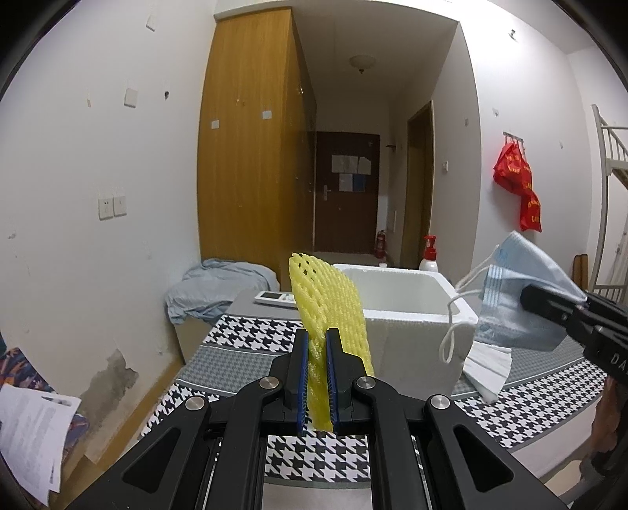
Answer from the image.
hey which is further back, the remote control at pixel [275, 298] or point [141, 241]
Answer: point [141, 241]
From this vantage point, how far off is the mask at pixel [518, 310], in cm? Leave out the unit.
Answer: 12.2
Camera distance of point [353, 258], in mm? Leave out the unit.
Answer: 3807
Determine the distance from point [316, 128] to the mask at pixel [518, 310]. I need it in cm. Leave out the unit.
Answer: 415.7
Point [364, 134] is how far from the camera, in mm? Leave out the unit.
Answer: 3460
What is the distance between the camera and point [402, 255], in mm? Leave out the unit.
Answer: 2977
